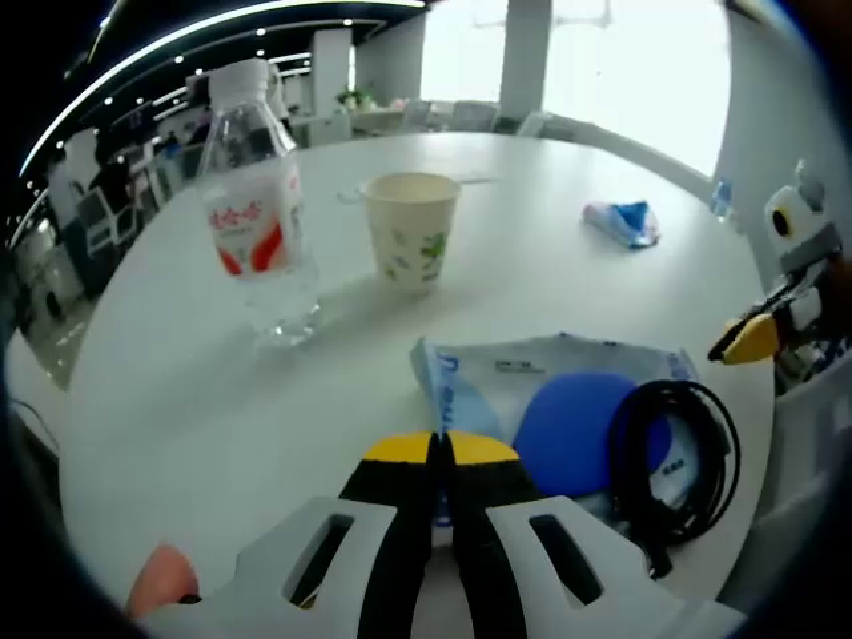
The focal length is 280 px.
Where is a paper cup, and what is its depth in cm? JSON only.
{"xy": [412, 228], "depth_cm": 17.4}
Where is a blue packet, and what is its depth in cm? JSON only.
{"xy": [622, 221], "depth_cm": 32.1}
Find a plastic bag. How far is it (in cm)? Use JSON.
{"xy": [559, 386], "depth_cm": 14.5}
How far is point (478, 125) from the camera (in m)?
2.138
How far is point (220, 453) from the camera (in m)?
0.111
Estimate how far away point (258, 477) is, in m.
0.107
